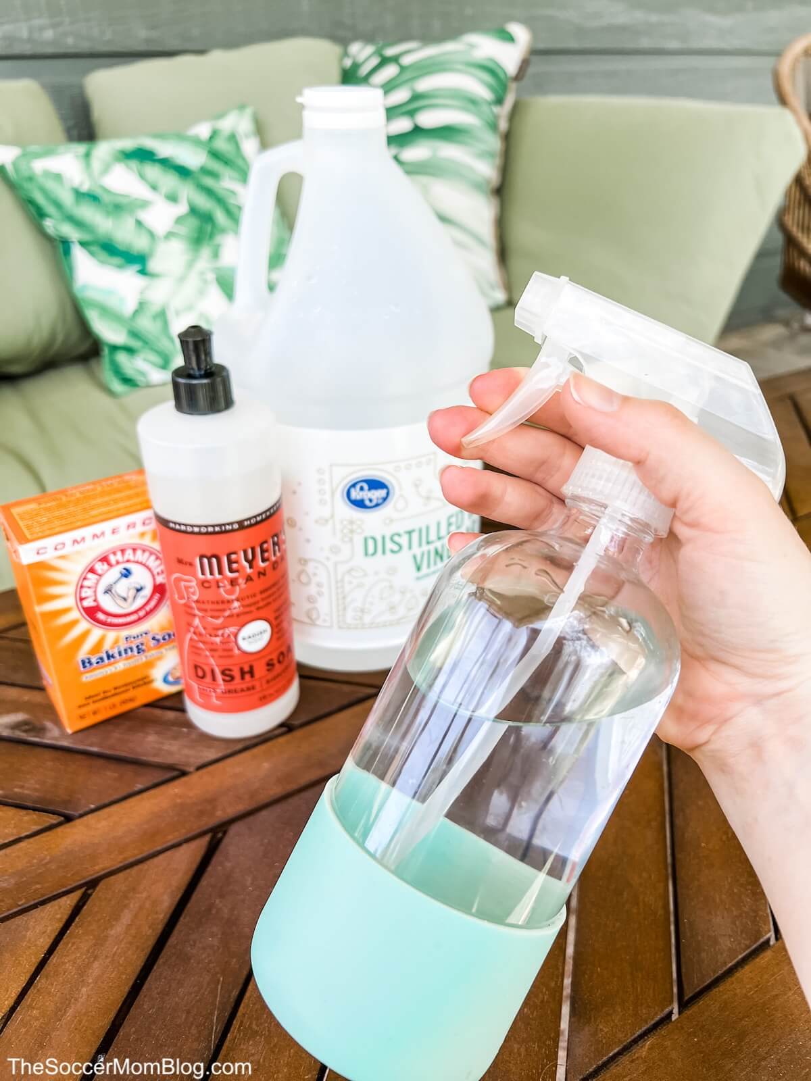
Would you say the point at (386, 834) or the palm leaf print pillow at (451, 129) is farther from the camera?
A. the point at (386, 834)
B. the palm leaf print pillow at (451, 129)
B.
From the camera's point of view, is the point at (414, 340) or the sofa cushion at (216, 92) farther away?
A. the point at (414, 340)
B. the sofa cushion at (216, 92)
B.
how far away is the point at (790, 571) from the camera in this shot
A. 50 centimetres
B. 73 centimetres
B.
